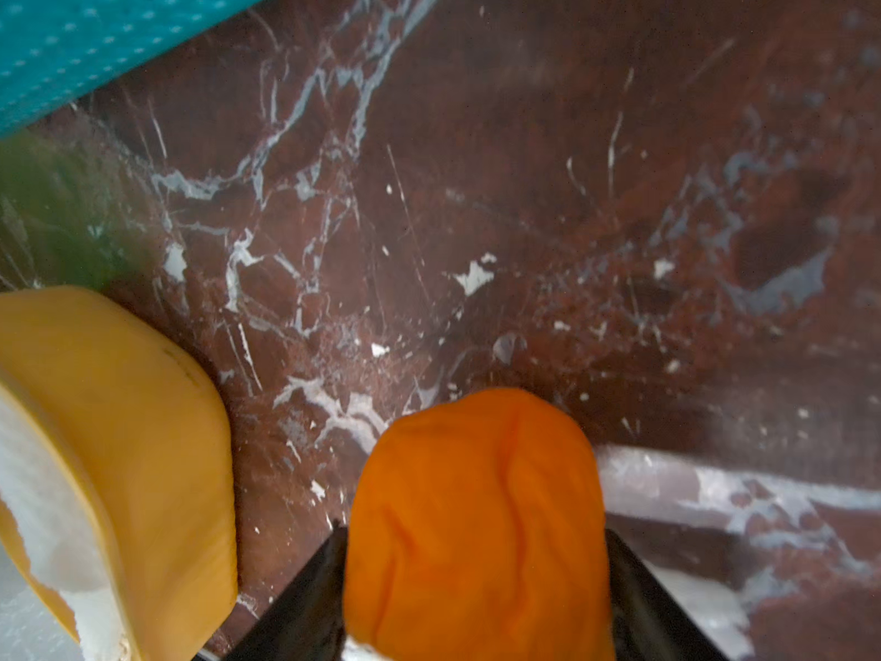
<question>whats the distance gripper tips -> the teal basket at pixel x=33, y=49
Report lengths in cm. Roughly is fine.</question>
<answer>17 centimeters</answer>
<question>The orange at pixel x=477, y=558 — depth (cm)? Roughly is fine.</question>
<answer>7 centimeters</answer>
